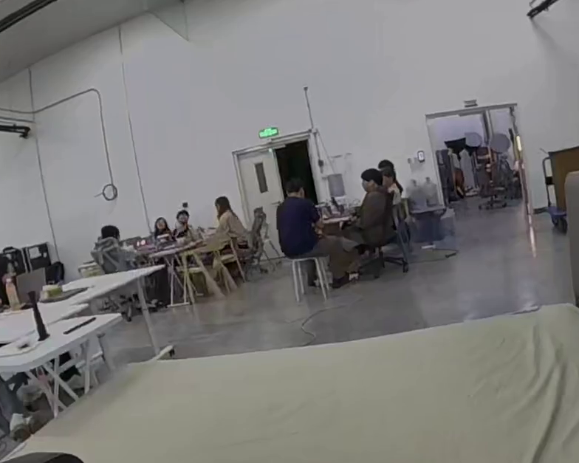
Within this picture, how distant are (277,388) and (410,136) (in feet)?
21.052

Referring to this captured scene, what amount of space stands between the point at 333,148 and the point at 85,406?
636.3cm

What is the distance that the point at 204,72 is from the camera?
7.429m

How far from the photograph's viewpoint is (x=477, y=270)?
416.5 centimetres

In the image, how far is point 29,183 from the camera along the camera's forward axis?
8.367m

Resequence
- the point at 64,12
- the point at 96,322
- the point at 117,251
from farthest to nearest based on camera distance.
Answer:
the point at 64,12
the point at 117,251
the point at 96,322

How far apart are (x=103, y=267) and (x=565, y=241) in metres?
5.786

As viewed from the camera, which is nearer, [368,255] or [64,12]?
[368,255]

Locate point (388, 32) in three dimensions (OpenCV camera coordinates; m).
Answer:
(1.689, -3.561, 6.795)

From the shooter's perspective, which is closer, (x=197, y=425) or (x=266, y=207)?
(x=197, y=425)

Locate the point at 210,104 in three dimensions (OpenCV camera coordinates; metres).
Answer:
(-1.470, -2.336, 7.476)

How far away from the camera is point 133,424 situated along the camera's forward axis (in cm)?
121.3

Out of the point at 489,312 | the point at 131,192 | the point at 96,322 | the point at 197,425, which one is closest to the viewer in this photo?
the point at 197,425

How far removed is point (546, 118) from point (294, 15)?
16.218 feet

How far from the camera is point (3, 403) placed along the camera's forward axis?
2.037 meters

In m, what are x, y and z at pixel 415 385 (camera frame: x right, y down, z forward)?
(0.359, 0.443, 1.119)

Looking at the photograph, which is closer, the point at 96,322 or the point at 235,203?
the point at 96,322

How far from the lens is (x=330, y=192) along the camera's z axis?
7199mm

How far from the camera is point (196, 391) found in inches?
54.98

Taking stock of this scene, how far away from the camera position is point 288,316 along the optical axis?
401.1 centimetres

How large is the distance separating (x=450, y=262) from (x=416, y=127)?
10.129 ft

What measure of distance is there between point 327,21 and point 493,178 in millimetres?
4213

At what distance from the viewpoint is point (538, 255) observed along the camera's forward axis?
4179mm
